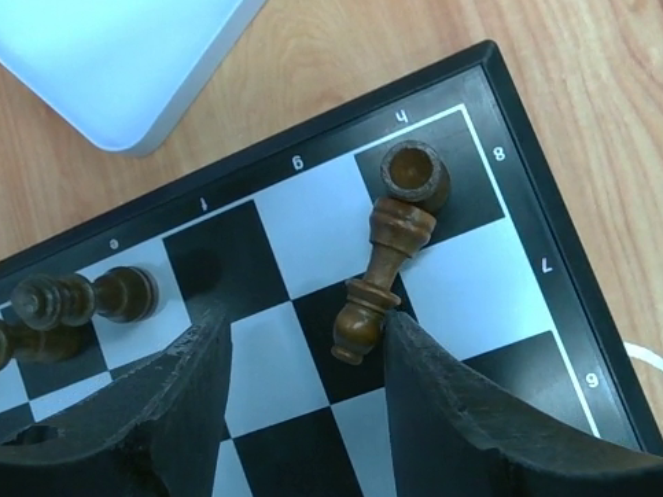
Which of pixel (402, 370) and pixel (571, 150) is at the greater distance from the camera? Tell me briefly.
In this photo, of pixel (402, 370) and pixel (571, 150), the more distant one is pixel (571, 150).

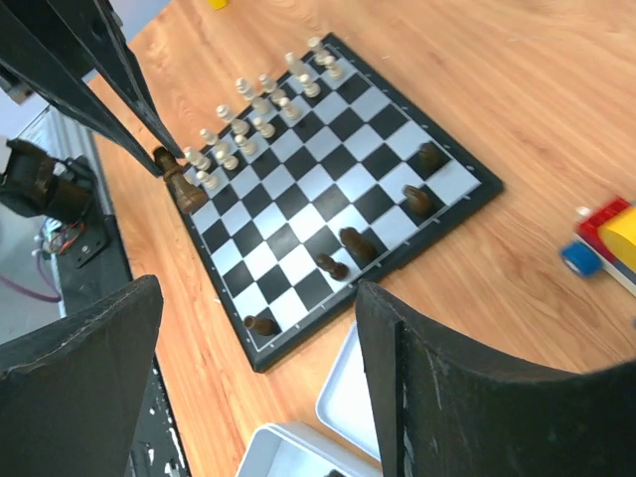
Which of pixel (514, 409) and pixel (474, 157) is at the greater distance from the camera? Tell me briefly.
In this photo, of pixel (514, 409) and pixel (474, 157), the more distant one is pixel (474, 157).

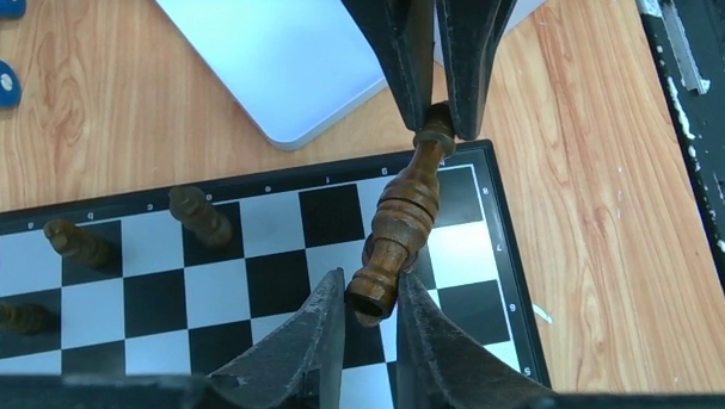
Which of pixel (69, 342) and pixel (0, 156) is at the greater distance from the camera? Tell me briefly.
In this photo, of pixel (69, 342) and pixel (0, 156), the more distant one is pixel (0, 156).

